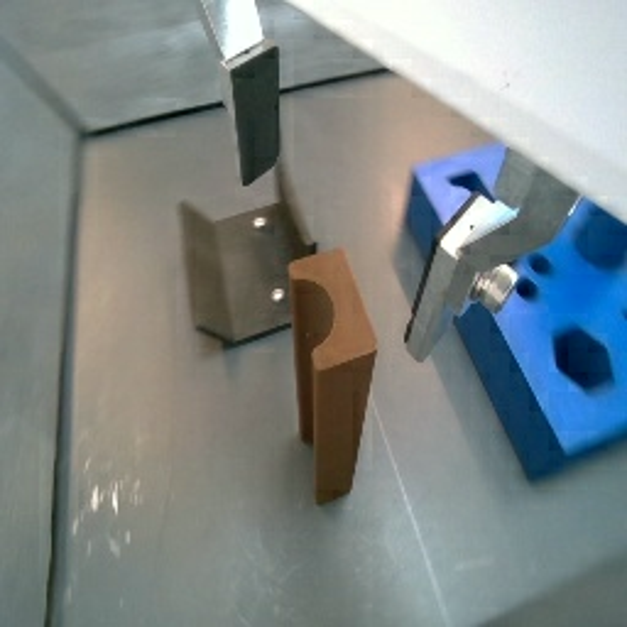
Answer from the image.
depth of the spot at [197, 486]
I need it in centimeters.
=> about 29.0 centimeters
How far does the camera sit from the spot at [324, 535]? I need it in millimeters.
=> about 274 millimeters
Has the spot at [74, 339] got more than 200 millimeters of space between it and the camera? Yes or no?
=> yes
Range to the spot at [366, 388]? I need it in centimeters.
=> about 18.5 centimeters
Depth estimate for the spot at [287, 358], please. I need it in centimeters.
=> about 34.0 centimeters
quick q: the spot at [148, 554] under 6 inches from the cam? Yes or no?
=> no
